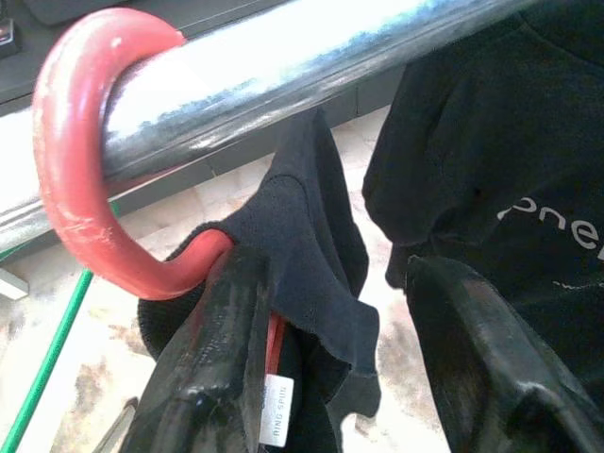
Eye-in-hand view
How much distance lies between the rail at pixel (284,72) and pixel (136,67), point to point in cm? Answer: Between the rail at pixel (284,72) and pixel (136,67), the distance is 3.1 cm.
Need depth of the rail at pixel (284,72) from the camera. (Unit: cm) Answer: Along the camera's viewing axis, the rail at pixel (284,72) is 8.4 cm out.
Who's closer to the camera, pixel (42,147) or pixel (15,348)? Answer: Pixel (42,147) and pixel (15,348) differ in depth, and the closer of them is pixel (42,147).
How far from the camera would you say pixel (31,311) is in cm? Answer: Judging by eye, pixel (31,311) is 102.1 cm from the camera.
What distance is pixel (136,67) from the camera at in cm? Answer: The photo places pixel (136,67) at a depth of 6.8 cm.
